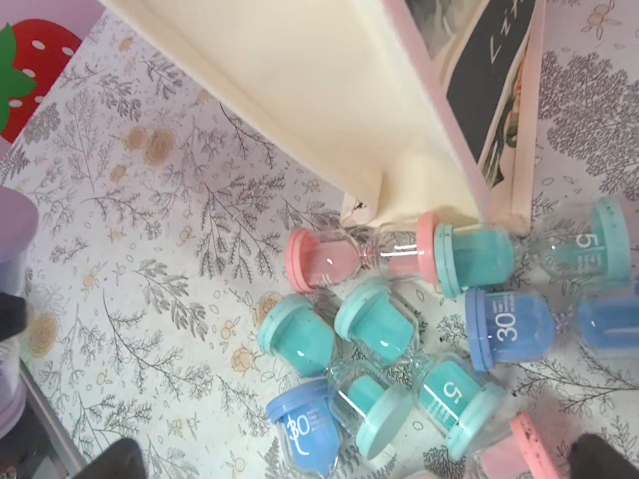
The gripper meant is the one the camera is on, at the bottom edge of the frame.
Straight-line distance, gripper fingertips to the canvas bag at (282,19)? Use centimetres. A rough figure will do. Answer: 14
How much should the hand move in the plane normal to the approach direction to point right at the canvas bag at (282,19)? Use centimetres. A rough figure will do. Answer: 3 left; 8 up
